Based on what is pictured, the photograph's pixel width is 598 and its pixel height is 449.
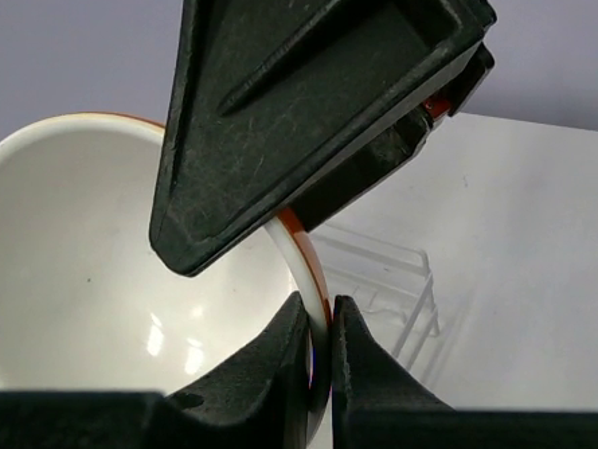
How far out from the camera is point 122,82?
0.65 meters

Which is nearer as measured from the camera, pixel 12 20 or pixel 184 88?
pixel 184 88

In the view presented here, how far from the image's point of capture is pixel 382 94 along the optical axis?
0.10 meters

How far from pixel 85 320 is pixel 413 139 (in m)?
0.13

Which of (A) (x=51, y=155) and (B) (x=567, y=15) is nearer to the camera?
(A) (x=51, y=155)

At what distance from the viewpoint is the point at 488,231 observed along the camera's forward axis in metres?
0.56

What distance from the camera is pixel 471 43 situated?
95 mm

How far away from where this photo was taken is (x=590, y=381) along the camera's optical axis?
0.43 metres

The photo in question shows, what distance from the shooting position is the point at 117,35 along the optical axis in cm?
62.9

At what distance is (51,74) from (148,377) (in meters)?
0.49

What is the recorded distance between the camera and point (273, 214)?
0.392 ft

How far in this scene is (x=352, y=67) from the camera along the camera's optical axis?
108mm

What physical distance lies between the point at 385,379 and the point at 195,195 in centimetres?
5.8

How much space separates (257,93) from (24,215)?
0.09 metres

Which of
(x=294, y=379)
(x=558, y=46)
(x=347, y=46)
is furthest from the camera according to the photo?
(x=558, y=46)

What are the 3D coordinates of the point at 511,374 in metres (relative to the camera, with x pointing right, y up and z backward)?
(0.191, -0.135, -0.454)

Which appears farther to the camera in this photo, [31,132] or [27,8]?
[27,8]

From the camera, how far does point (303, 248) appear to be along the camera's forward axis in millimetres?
128

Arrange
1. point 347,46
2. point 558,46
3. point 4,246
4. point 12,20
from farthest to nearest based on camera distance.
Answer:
point 558,46 > point 12,20 > point 4,246 > point 347,46

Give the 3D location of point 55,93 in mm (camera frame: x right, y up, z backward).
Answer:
(-256, 138, -584)

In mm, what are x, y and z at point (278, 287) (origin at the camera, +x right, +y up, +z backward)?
(-6, -20, -166)

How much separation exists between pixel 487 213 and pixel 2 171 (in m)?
0.52

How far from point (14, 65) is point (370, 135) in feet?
1.76
